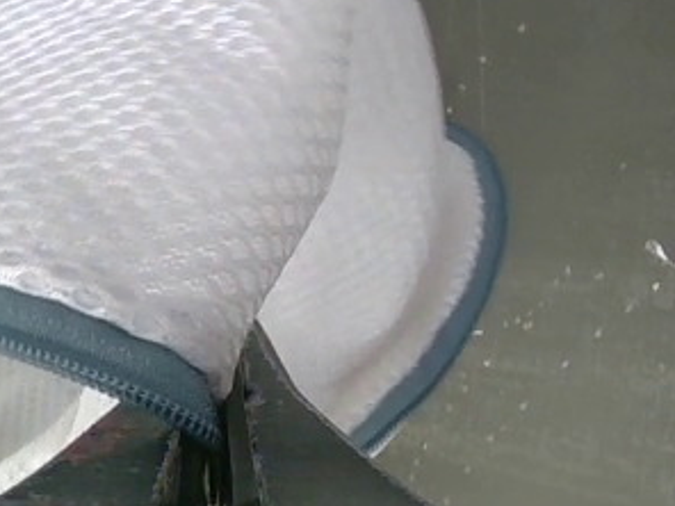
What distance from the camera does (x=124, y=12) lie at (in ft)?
0.426

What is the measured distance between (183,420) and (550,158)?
0.238 metres

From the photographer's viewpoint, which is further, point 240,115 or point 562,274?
point 562,274

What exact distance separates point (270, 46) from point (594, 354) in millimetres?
221

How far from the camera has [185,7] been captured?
0.430 feet

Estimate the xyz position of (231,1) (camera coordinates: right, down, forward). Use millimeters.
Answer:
(-16, -38, 134)

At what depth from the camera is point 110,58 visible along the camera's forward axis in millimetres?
124

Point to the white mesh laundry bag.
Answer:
[131, 135]

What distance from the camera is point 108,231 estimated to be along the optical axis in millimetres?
109

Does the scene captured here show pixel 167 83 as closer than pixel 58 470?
No

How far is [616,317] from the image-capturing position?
0.316 m

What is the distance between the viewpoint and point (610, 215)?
1.021 ft

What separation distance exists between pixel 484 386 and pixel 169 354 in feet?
0.780

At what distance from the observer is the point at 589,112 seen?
30.7 cm

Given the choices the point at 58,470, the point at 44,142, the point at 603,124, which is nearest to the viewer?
the point at 58,470

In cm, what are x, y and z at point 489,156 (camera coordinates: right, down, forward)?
(5.1, -3.4, 31.4)

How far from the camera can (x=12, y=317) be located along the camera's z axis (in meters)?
0.096

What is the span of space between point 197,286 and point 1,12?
0.055m
